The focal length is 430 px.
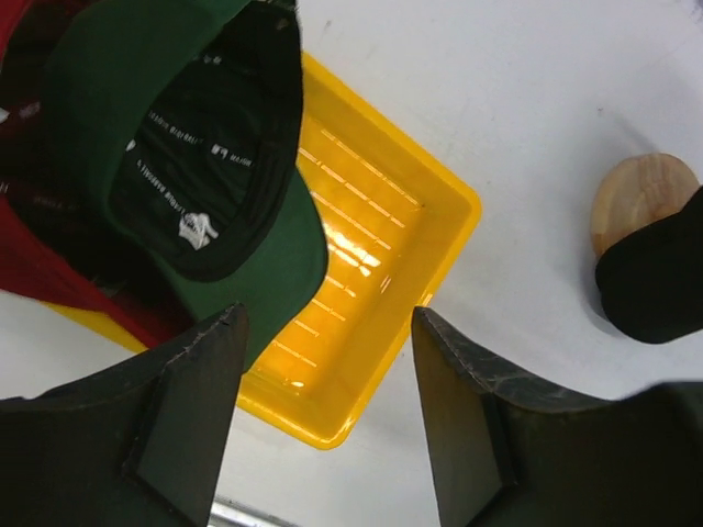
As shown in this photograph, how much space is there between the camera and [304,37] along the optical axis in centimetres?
37.4

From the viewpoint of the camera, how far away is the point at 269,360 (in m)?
0.383

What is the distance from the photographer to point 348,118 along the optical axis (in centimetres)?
34.6

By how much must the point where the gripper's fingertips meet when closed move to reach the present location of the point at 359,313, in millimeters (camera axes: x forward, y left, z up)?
(253, -21, -26)

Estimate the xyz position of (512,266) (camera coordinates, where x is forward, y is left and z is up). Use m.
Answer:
(0.455, -0.179, 0.001)

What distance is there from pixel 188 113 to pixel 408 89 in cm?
20.1

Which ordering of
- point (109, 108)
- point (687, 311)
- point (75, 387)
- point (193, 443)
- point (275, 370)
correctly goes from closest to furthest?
point (75, 387)
point (193, 443)
point (109, 108)
point (275, 370)
point (687, 311)

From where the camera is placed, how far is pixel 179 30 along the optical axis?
19.5cm

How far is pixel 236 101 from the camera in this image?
1.134 ft

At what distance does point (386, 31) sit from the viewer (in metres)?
0.395

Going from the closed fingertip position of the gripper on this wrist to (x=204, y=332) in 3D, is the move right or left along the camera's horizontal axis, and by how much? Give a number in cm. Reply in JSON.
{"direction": "left", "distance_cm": 3.1}

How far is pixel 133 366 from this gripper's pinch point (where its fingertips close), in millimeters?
71

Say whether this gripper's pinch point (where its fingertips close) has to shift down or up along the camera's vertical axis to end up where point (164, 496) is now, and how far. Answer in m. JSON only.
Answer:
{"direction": "down", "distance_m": 0.028}

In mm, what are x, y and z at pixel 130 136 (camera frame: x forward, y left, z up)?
(191, 95, 58)

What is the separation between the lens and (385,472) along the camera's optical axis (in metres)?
0.428

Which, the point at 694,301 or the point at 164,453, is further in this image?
the point at 694,301

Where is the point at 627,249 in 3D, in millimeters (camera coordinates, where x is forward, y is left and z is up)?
(427, -285, 18)

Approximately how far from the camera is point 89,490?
63 mm

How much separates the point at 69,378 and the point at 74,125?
221mm

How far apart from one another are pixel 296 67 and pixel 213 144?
0.304ft

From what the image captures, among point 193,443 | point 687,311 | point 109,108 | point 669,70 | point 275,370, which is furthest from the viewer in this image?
point 669,70

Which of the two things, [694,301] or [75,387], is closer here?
[75,387]

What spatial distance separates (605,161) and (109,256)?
508mm

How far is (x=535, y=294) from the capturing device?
18.35 inches

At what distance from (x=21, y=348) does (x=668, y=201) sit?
64.0cm

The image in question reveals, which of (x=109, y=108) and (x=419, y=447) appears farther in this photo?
(x=419, y=447)

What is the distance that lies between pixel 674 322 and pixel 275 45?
0.456 m
